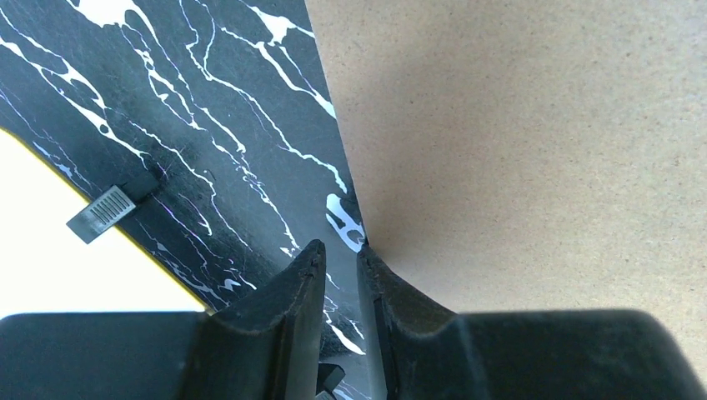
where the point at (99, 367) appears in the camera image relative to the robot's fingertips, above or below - below
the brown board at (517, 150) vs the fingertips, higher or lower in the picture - higher
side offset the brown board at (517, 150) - 48 mm to the right
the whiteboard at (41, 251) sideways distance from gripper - 136 mm to the left
